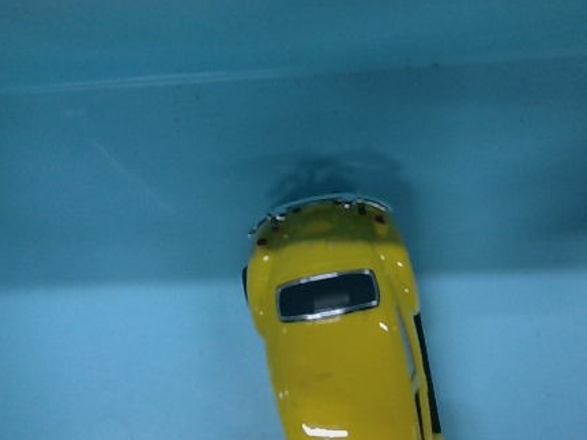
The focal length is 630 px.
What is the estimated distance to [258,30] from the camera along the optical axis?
0.137 m

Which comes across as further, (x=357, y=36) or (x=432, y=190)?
(x=432, y=190)

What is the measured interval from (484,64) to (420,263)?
0.060 metres

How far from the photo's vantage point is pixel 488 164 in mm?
185

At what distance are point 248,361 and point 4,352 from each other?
0.269 ft

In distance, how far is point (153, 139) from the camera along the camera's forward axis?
194 mm

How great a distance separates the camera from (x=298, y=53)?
16.4 centimetres

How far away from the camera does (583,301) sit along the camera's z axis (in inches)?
7.37

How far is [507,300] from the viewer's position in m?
0.190

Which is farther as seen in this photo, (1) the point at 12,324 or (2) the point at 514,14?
(1) the point at 12,324

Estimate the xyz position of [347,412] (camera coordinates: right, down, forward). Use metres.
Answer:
(0.014, 0.049, 0.159)

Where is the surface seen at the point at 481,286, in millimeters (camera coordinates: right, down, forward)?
(57, 20, 190)

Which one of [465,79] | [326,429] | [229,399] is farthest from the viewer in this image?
[229,399]

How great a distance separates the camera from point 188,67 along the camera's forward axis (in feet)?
0.585

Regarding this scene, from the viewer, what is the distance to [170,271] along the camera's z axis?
0.200 meters

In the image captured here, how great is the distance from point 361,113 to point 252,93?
0.107 ft

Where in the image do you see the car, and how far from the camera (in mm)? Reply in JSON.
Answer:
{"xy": [349, 399], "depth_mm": 159}
